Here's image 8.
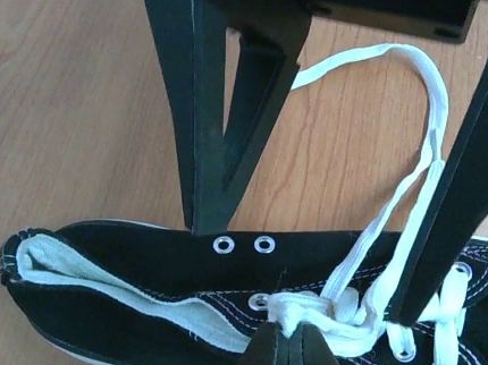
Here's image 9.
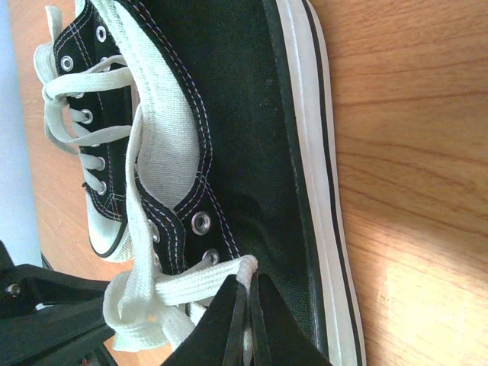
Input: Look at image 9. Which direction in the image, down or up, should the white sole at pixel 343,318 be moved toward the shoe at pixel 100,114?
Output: up
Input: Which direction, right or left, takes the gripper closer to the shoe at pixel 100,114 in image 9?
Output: left
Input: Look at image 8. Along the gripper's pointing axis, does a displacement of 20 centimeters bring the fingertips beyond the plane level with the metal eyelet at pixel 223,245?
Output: yep
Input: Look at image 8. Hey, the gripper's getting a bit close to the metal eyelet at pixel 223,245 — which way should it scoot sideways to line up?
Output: left
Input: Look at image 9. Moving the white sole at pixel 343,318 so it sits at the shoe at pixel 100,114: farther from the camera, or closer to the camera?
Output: farther
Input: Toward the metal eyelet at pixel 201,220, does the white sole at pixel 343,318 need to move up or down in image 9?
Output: up
